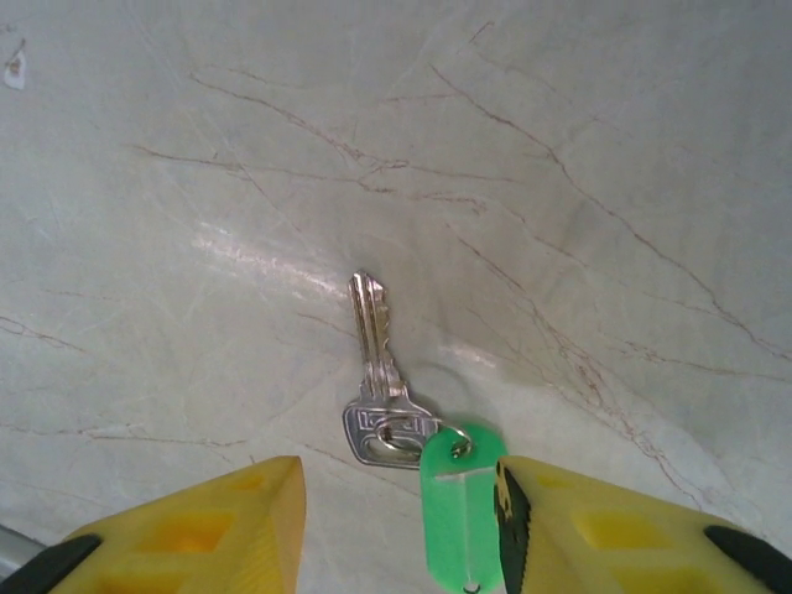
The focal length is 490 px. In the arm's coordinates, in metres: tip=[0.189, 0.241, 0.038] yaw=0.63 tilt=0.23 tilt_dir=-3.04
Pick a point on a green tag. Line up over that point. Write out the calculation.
Green tag: pixel (460, 505)
Going straight down, the gripper lands at: (420, 403)
Error right in the image: about 0.012 m
Error up in the image: about -0.020 m
Image right, in the arm's axes = (cos(yaw), sin(yaw)) = (cos(0.63), sin(0.63)) = (0.808, 0.589)
Image up, in the arm's axes = (-sin(yaw), cos(yaw)) = (-0.589, 0.808)
Move = error right * image right + error up * image up = 0.012 * (0.808, 0.589) + (-0.020) * (-0.589, 0.808) = (0.021, -0.009) m
Target = tip + move = (0.189, 0.241) + (0.021, -0.009) = (0.210, 0.232) m
Distance to move = sqrt(0.021^2 + (-0.009)^2) = 0.023 m
Lined up before the move (within 0.02 m)? 0.023 >= 0.02, so no
